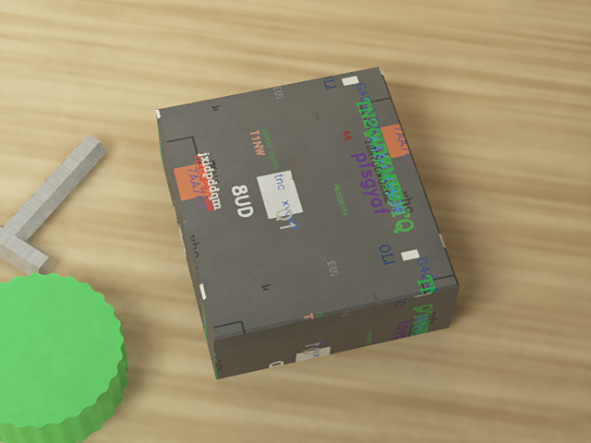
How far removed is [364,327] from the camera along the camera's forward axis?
1.365ft

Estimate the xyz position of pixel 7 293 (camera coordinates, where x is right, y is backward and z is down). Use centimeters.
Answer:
(-8.6, -41.5, 2.2)

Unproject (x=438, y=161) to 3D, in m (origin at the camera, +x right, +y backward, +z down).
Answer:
(0.048, -0.466, -0.020)

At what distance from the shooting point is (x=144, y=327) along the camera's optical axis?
0.431 metres

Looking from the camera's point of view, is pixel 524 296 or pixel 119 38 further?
pixel 119 38

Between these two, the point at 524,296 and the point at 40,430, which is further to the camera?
the point at 524,296

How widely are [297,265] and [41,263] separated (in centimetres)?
8.3

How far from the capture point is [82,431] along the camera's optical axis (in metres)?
0.405

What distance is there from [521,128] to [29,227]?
0.169 meters

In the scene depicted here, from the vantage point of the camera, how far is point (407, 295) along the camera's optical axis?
0.407 meters

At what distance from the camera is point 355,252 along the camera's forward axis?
0.413m

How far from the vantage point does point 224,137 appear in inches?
17.09

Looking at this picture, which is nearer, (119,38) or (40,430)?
(40,430)

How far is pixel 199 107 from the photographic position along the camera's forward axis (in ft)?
1.443

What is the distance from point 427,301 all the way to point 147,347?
88 mm

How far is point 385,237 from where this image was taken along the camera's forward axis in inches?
16.39

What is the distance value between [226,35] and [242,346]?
0.134 m
